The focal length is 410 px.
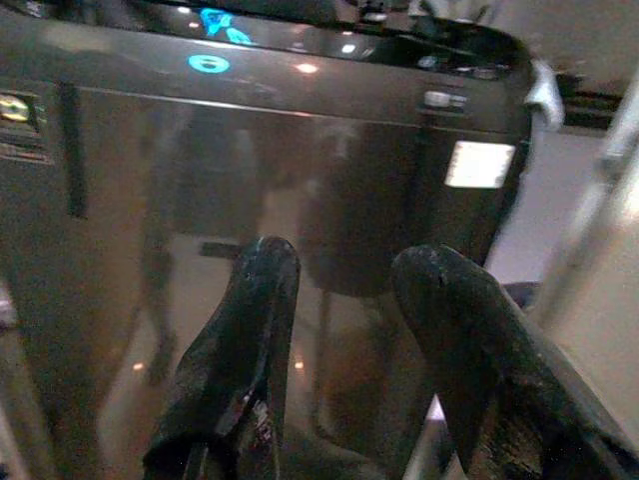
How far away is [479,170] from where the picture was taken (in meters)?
0.39

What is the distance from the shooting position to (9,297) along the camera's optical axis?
0.40 metres

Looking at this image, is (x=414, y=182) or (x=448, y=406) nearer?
(x=448, y=406)

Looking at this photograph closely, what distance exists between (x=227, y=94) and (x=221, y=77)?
1.4cm

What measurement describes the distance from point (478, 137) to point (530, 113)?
5.8 centimetres

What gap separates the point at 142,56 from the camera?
12.55 inches

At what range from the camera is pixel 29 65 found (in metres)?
0.31

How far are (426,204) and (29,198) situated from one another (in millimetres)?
365

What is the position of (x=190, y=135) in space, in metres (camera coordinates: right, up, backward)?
(-0.111, 0.086, -0.347)

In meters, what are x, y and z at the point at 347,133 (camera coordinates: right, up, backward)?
(0.025, 0.091, -0.362)

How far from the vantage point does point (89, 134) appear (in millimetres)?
337

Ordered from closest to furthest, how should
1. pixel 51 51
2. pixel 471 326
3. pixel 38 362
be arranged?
pixel 471 326, pixel 51 51, pixel 38 362

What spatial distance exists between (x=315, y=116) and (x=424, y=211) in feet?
0.47

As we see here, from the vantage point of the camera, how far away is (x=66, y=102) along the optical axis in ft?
1.07

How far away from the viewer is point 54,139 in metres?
0.34

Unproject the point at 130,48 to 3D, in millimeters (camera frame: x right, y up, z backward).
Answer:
(-149, 146, -316)

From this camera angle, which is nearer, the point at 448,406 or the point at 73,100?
the point at 448,406

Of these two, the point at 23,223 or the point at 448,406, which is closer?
the point at 448,406

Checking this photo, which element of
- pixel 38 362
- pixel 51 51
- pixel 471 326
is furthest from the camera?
pixel 38 362

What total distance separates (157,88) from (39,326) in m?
0.28

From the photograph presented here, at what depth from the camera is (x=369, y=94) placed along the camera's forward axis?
1.156 ft

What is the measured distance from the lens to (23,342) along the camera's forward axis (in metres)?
0.42

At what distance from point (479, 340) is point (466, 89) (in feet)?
1.16
